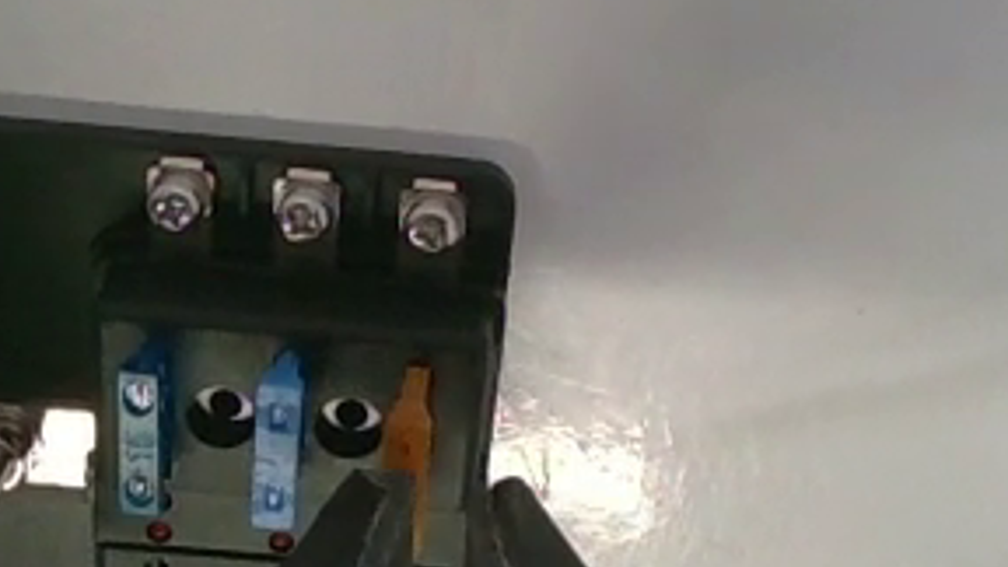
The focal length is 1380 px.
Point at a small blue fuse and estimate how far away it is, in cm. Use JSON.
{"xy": [278, 453], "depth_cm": 15.9}
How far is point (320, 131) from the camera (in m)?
0.170
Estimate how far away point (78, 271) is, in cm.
17.4
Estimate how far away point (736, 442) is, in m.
0.189
